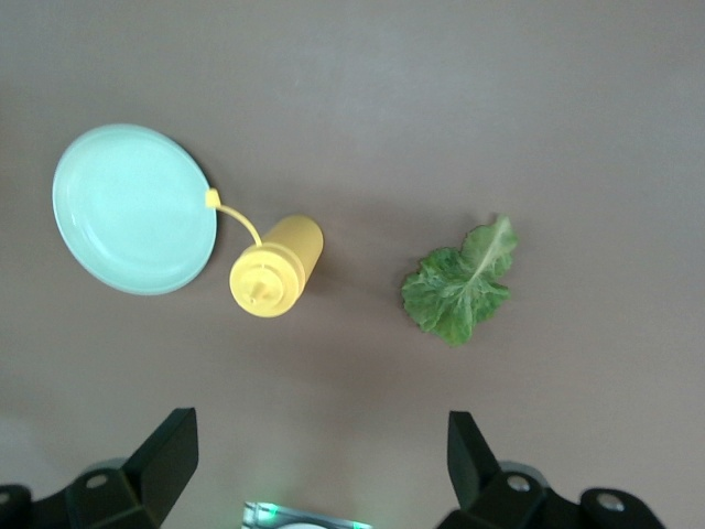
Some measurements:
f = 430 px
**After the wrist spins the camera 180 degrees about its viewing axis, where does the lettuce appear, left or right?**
Left.

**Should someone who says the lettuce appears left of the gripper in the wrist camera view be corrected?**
Yes.

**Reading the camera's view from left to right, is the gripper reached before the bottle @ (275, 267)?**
No.

